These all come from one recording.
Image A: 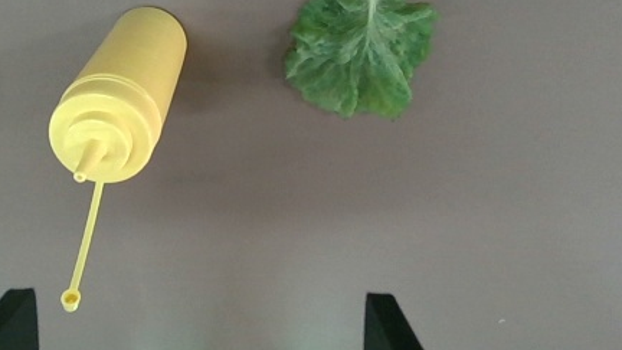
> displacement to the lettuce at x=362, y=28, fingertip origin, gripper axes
Right by 10.8 cm / up by 8.6 cm / forward by 29.1 cm.
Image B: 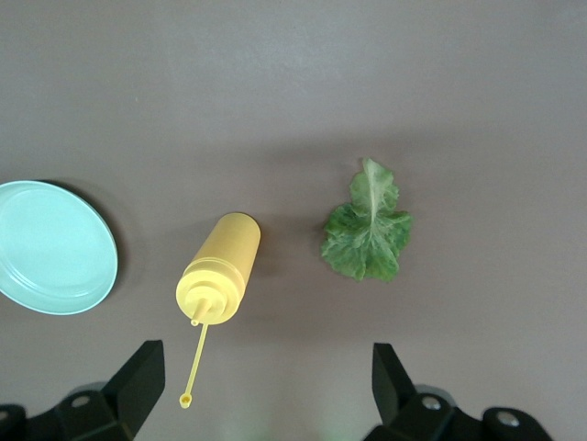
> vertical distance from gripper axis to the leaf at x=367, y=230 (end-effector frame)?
Up by 1.4 cm.
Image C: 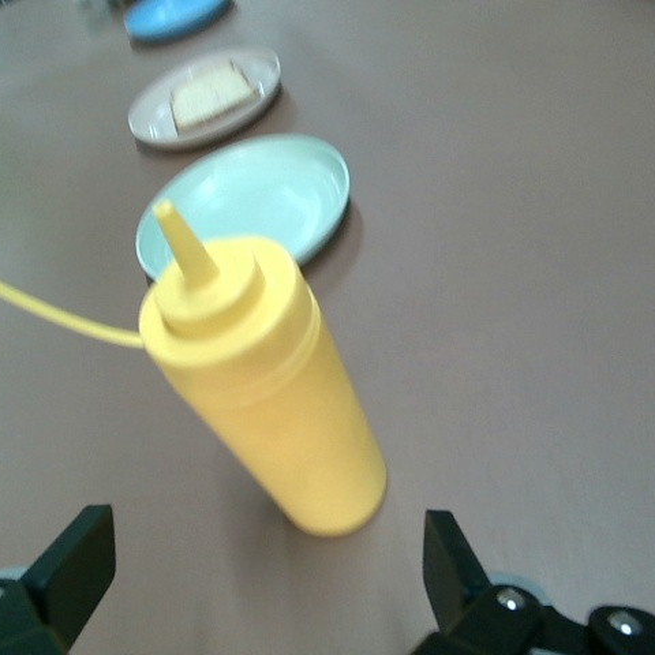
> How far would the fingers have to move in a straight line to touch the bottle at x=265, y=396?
4.2 cm.
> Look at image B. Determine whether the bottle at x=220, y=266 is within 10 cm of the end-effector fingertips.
No.
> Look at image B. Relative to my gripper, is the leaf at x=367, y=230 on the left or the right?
Right.
